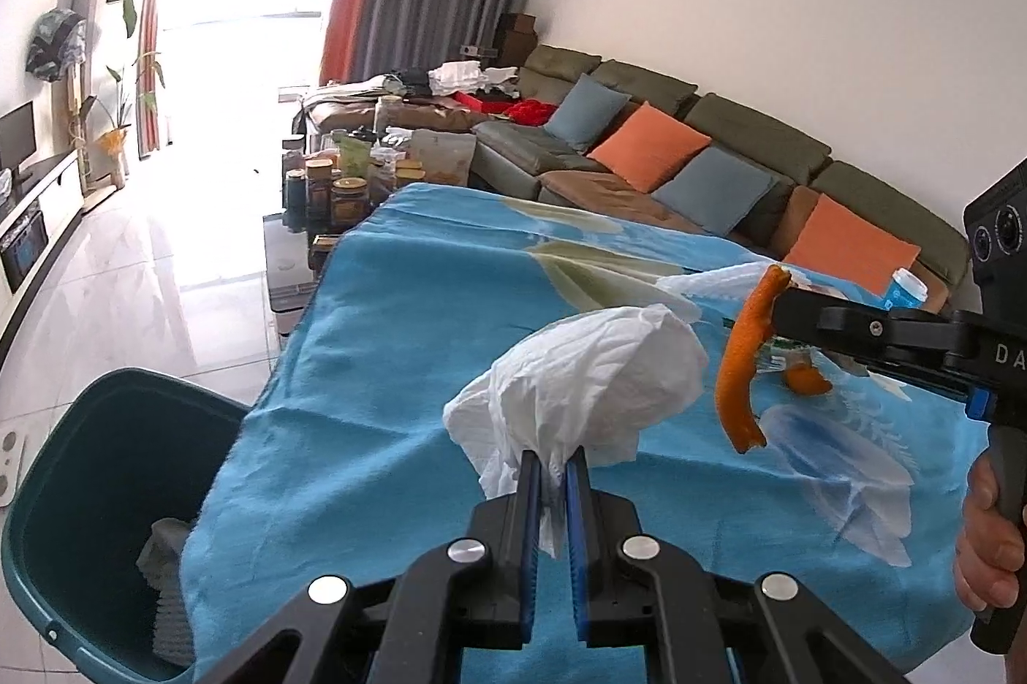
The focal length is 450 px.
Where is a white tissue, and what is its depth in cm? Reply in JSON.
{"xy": [599, 375], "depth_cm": 12.4}
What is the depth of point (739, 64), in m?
1.73
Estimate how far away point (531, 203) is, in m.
0.42
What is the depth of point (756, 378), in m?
0.29
